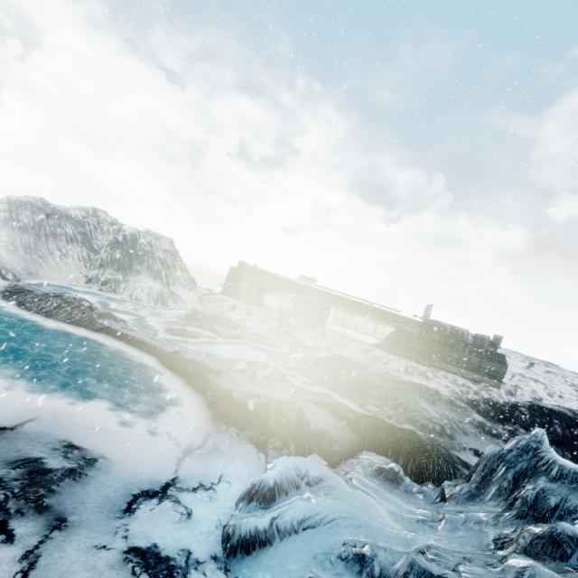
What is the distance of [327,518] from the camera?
5.46m

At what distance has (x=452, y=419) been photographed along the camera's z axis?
50.5ft

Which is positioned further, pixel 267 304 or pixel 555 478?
pixel 267 304

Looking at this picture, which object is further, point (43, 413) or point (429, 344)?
point (429, 344)

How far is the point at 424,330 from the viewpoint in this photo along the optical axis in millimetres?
31922

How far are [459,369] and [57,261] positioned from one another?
37431mm

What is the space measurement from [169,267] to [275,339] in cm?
1592

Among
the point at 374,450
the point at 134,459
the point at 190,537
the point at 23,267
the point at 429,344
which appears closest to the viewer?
the point at 190,537

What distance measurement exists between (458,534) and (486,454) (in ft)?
6.08

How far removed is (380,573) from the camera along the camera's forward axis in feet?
13.9

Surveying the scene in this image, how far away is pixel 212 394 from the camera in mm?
10391

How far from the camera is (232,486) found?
21.0 feet

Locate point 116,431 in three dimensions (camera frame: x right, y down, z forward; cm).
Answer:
(-431, 357, 725)

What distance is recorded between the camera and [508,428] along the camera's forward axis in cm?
1712

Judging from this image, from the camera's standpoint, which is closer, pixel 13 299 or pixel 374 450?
pixel 374 450

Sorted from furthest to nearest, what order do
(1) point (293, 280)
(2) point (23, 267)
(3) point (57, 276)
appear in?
(1) point (293, 280), (3) point (57, 276), (2) point (23, 267)

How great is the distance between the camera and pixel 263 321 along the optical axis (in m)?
29.7

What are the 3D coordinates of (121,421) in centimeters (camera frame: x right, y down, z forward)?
(-454, 358, 783)

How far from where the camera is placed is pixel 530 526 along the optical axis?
426 cm

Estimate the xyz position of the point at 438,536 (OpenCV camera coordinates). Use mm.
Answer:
(2535, 4205, 4902)

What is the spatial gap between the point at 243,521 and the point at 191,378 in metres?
6.85

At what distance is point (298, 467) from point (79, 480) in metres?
4.31

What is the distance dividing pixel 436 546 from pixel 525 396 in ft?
111
